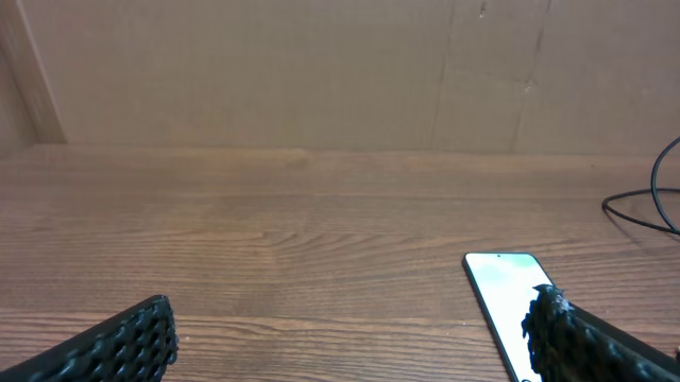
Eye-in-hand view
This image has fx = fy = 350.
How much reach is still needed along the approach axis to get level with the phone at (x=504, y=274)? Measured along the approach axis, the fingertips are short of the phone at (x=504, y=274) by 19.8 centimetres.
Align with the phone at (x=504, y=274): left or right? To reach the phone at (x=504, y=274), the hand has to go right.
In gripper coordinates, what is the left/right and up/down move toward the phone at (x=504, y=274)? The sideways and vertical offset from the gripper's axis to the phone at (x=504, y=274) is 16.0 centimetres right and 15.0 centimetres down.
